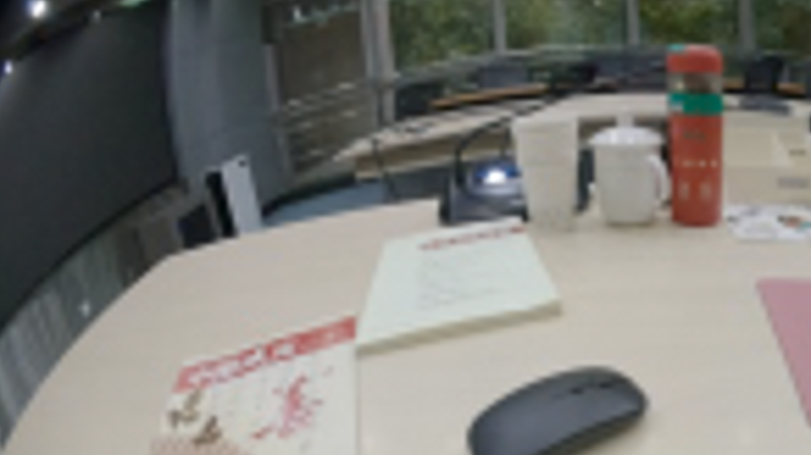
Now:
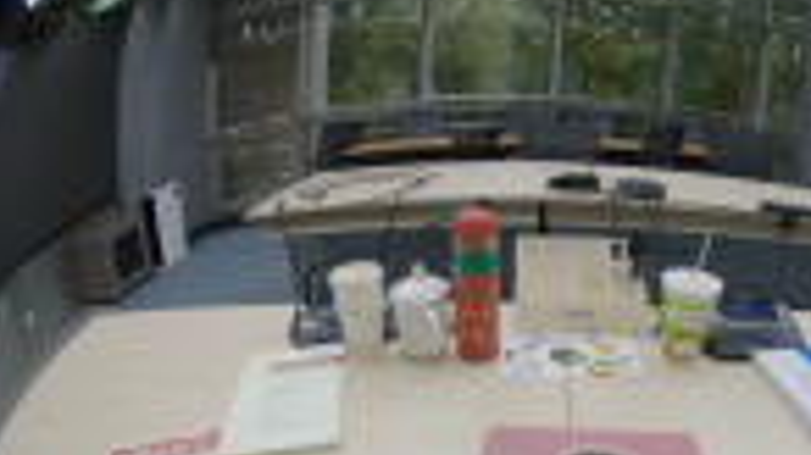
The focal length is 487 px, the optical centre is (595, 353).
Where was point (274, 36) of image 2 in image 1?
[327, 16]
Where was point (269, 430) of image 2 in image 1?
[440, 303]
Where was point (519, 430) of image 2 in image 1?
[793, 283]
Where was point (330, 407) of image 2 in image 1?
[531, 271]
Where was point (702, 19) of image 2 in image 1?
out of view
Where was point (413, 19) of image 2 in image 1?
out of view
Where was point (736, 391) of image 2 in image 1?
out of view
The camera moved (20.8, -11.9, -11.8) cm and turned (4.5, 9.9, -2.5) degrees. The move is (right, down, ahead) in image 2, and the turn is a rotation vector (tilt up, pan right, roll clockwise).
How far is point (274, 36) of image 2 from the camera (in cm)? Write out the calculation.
Same point in image 1: (327, 16)
Lens distortion: too large to triangulate
Depth ≈ 344.7 cm
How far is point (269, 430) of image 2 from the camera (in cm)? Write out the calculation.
Same point in image 1: (440, 303)
Lens distortion: too large to triangulate
Depth ≈ 51.6 cm
